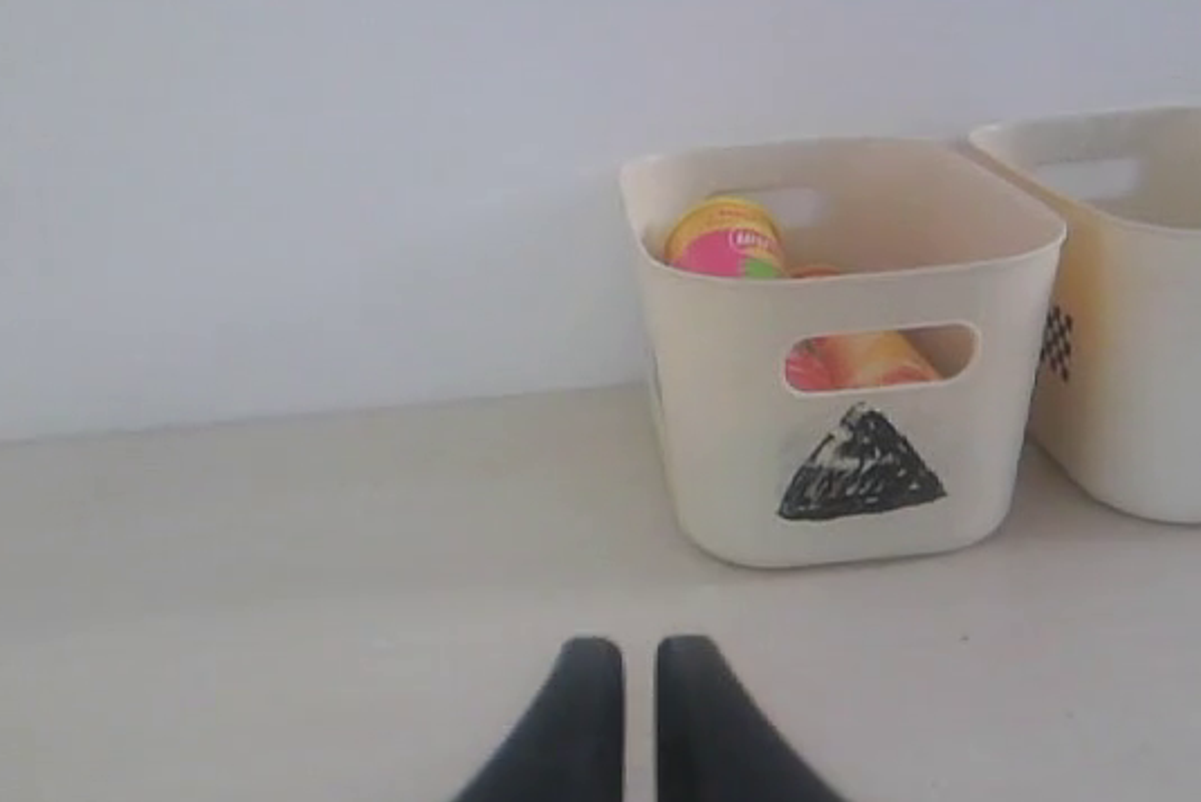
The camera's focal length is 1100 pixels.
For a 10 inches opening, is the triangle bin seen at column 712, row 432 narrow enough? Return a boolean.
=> True
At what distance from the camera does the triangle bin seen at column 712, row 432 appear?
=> 46.7 centimetres, roughly.
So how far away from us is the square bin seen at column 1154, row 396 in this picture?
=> 48.1 centimetres.
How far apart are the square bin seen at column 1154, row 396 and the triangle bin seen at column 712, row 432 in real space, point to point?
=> Roughly 19.3 centimetres in a straight line.
